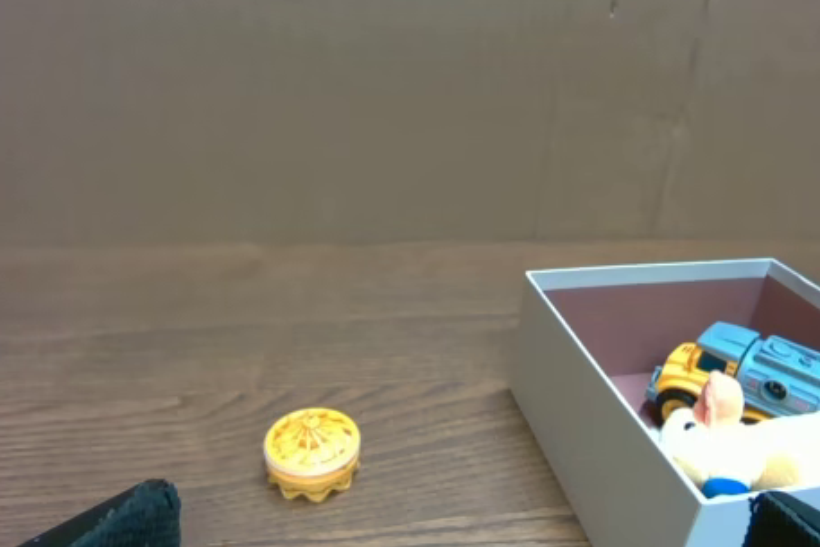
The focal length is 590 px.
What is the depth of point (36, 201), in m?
0.531
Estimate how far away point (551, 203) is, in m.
0.632
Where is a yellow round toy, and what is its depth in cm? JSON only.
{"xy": [314, 436], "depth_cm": 31.8}
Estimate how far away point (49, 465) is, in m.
0.319
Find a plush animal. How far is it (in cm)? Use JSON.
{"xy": [813, 447], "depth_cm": 28.6}
